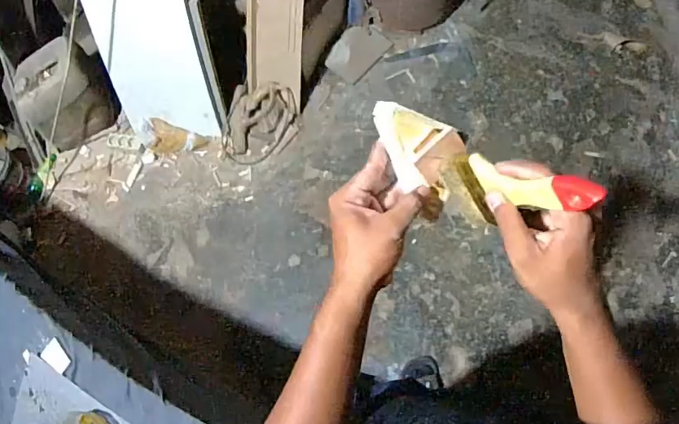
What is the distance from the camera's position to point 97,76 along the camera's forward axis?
153.8cm

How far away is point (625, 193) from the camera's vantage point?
1506 millimetres

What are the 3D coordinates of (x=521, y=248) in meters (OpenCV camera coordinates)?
(0.138, 0.030, 0.368)

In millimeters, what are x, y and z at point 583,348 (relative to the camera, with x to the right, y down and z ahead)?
(197, 119, 372)

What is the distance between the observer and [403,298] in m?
1.495

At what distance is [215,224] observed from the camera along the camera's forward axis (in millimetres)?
1627

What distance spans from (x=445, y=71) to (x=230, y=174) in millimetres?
832

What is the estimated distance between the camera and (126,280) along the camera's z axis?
150.9 centimetres

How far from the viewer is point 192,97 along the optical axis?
1577mm

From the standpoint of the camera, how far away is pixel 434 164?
45.4 centimetres

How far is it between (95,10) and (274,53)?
23.69 inches

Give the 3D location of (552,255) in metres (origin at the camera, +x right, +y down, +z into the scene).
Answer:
(0.159, 0.035, 0.354)

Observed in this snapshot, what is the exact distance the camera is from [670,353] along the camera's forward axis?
51.29 inches

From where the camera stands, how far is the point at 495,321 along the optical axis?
54.41 inches

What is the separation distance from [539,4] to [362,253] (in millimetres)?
1738
